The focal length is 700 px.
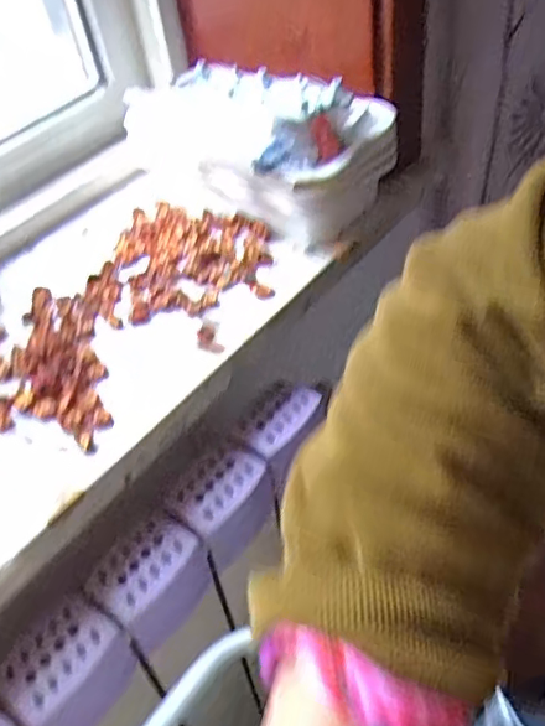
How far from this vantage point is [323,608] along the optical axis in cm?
21.7

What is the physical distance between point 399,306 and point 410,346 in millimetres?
23

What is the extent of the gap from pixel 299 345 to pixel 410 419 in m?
0.829

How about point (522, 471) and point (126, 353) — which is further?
point (126, 353)

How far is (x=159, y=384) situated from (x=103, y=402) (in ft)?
0.141

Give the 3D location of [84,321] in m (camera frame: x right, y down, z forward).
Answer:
(-0.156, -0.035, 0.586)

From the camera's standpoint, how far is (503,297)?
0.237 m

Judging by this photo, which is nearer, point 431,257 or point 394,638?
point 394,638

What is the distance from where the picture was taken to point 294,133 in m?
0.565

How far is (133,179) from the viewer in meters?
0.680

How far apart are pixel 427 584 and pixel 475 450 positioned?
0.150 ft

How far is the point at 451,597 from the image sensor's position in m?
0.219

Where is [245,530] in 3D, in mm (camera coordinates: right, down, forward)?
(-22, 140, 588)

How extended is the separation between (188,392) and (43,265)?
22.8cm

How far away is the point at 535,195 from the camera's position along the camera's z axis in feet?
0.833

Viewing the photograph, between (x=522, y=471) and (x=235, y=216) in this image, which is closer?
(x=522, y=471)

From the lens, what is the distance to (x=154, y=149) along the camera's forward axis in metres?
0.661

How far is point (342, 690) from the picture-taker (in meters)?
0.202

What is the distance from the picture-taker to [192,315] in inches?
22.92

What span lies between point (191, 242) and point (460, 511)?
46.5 centimetres

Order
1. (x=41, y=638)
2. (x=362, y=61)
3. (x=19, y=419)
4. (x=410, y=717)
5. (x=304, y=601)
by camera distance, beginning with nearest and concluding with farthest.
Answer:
1. (x=410, y=717)
2. (x=304, y=601)
3. (x=41, y=638)
4. (x=19, y=419)
5. (x=362, y=61)

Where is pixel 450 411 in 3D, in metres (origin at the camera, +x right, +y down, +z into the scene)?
(0.060, 0.016, 0.234)

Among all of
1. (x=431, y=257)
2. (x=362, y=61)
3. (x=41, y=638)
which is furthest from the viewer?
(x=362, y=61)
